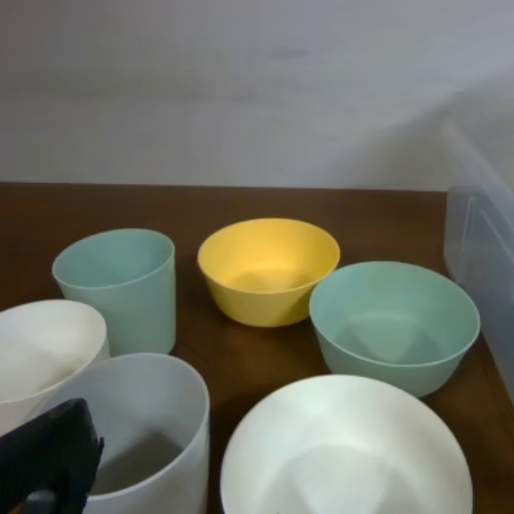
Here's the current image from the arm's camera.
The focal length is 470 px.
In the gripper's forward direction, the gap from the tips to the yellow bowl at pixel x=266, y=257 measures 330 millimeters.
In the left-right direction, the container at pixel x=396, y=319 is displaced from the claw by 61 millimeters to the right.
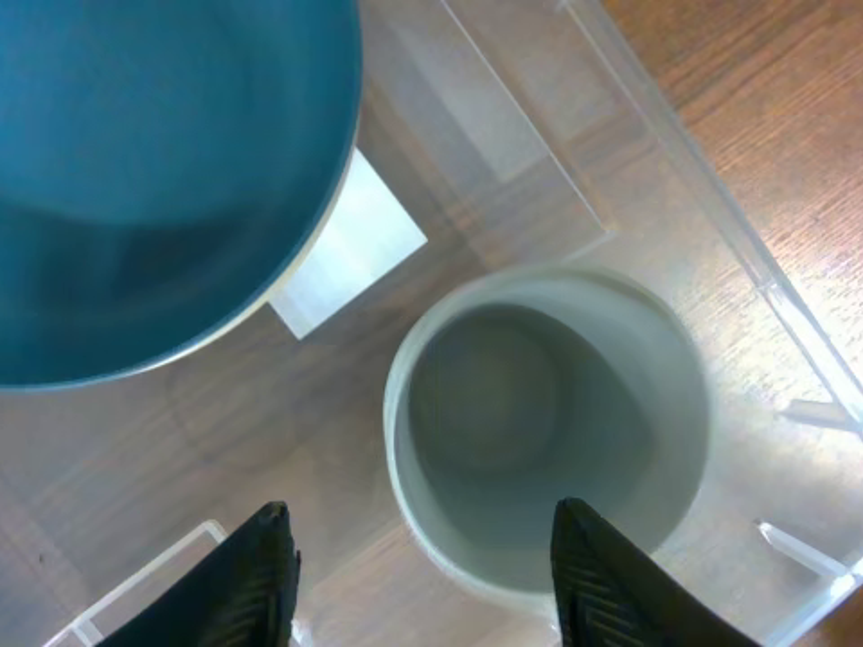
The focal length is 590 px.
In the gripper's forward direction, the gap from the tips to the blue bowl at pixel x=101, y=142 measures 166 millimeters.
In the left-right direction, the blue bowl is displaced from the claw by 130 millimeters to the left.
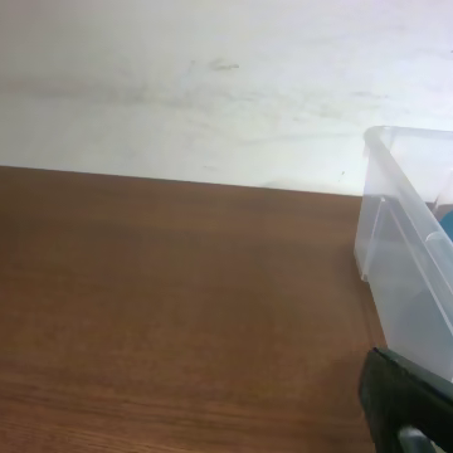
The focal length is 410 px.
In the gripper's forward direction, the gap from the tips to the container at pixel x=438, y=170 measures 338 millimeters.
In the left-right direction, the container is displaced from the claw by 281 millimeters to the right.
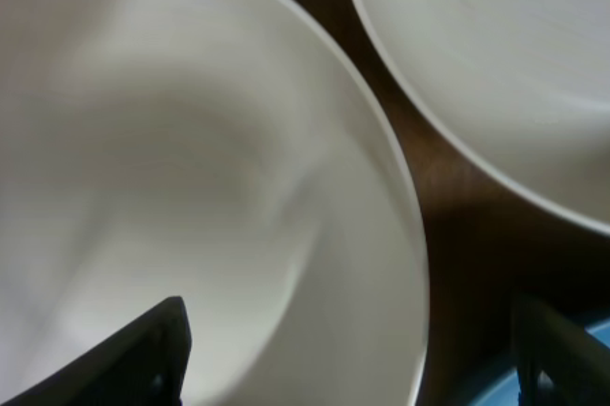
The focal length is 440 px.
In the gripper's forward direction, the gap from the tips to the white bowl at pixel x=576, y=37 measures 93 millimeters.
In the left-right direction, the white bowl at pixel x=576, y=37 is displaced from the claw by 86 millimeters to the right.
